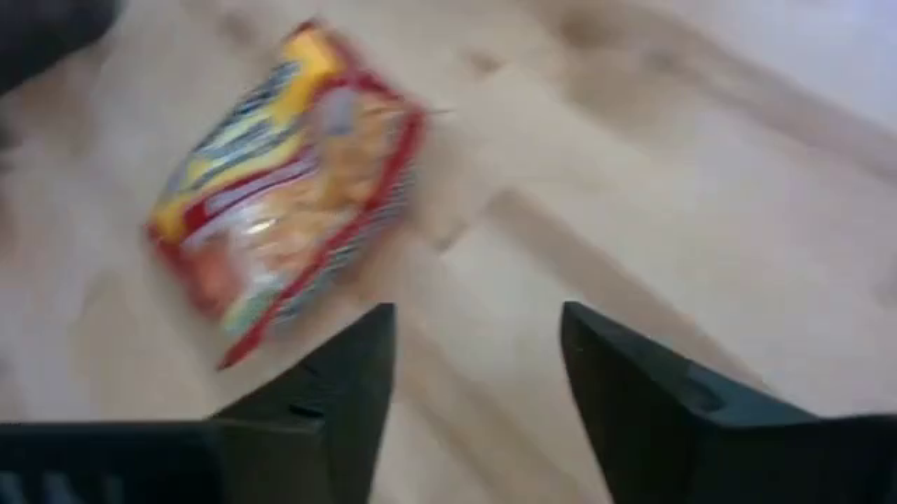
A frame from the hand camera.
The TCP must translate sideways to align with the packet, by 8.3cm left.
The along-axis distance from the fingertips to the packet works out to 10.0cm.
